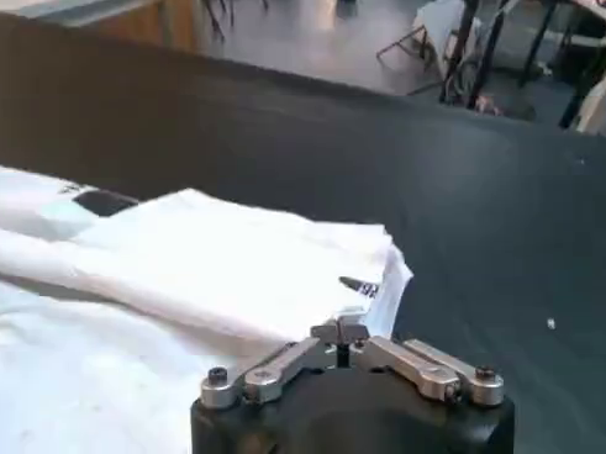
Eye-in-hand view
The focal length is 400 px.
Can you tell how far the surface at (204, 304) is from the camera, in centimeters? Its depth is about 24.1 centimeters.
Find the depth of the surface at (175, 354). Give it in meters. Close to 0.231 meters.
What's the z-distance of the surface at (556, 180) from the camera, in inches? 16.4 inches or so.
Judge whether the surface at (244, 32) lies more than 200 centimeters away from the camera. yes
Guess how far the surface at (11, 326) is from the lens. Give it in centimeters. That's 24.0 centimeters.
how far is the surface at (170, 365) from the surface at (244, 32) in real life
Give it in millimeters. My estimate is 3754 millimeters.
